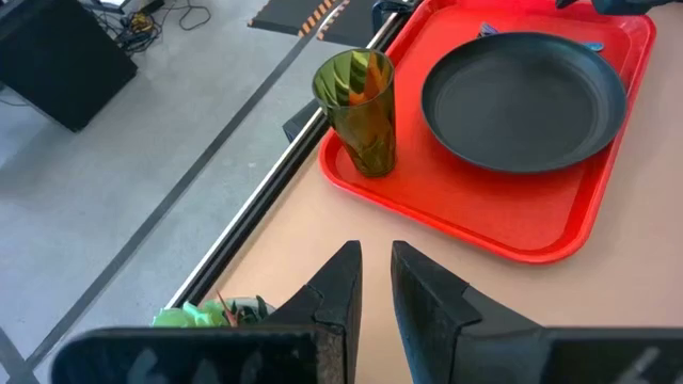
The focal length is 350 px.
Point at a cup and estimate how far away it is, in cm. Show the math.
Position in the image: (354, 76)
Edges: (353, 49), (355, 164)
Apparent size = sqrt((355 - 353)^2 + (164 - 49)^2) = 115 px
Real size ≈ 14.5 cm
Distance = focal length * real size / apparent size = 350 * 14.5 / 115 = 44.1 cm
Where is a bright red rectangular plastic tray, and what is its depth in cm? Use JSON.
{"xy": [523, 214], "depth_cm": 41.6}
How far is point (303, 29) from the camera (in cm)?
232.0
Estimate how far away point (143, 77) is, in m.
2.45
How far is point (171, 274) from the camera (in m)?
1.54
